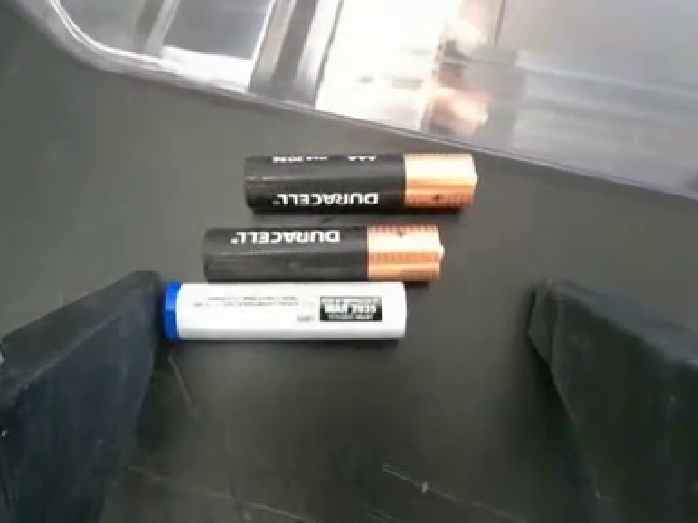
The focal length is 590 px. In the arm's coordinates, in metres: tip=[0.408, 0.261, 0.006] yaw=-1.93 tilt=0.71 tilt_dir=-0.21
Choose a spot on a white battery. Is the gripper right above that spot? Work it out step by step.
White battery: pixel (284, 313)
Spot straight below the gripper: (354, 306)
Error right in the image: about -0.012 m
Error up in the image: about -0.003 m
Image right, in the arm's axes = (cos(yaw), sin(yaw)) = (cos(-1.93), sin(-1.93)) = (-0.352, -0.936)
Image up, in the arm's axes = (-sin(yaw), cos(yaw)) = (0.936, -0.352)
Move = error right * image right + error up * image up = -0.012 * (-0.352, -0.936) + (-0.003) * (0.936, -0.352) = (0.001, 0.012) m
Goal = tip + move = (0.408, 0.261) + (0.001, 0.012) = (0.409, 0.273) m
Length of the move = sqrt(0.001^2 + 0.012^2) = 0.012 m
Lined up (within 0.02 m)? 0.012 < 0.02, so yes
